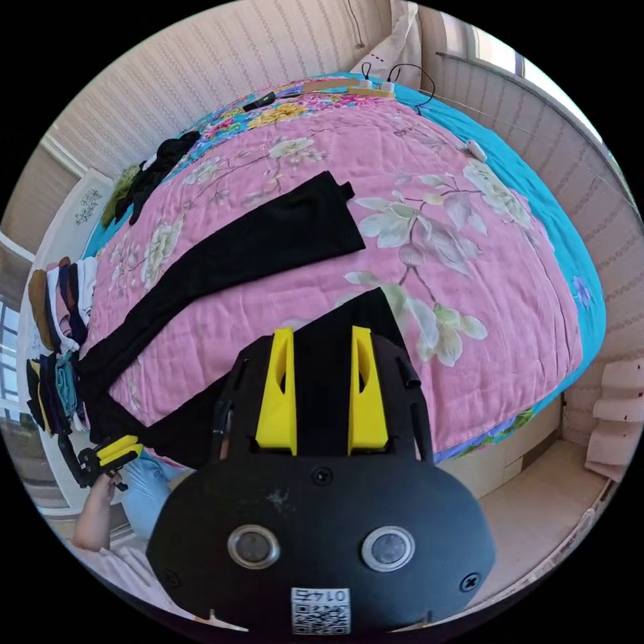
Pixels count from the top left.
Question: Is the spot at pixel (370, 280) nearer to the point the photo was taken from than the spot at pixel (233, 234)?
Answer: yes

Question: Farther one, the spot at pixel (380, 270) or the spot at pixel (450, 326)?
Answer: spot at pixel (380, 270)

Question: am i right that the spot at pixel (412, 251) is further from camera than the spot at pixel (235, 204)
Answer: no

